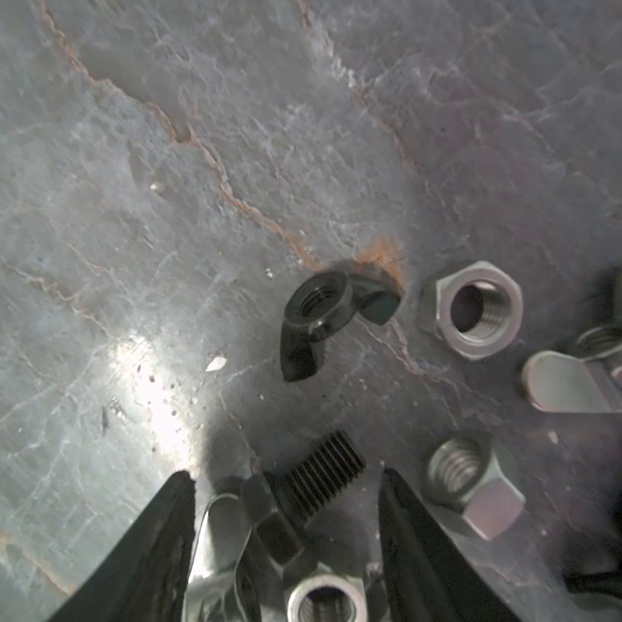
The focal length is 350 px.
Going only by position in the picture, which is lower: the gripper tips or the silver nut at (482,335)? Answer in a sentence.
The gripper tips are lower in the picture.
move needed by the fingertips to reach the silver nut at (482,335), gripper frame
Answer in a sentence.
The end effector reaches the silver nut at (482,335) with its fingertips after moving 57 mm to the right, 34 mm up and 25 mm forward.
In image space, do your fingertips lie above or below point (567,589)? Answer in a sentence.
In the shot, the fingertips are above point (567,589).
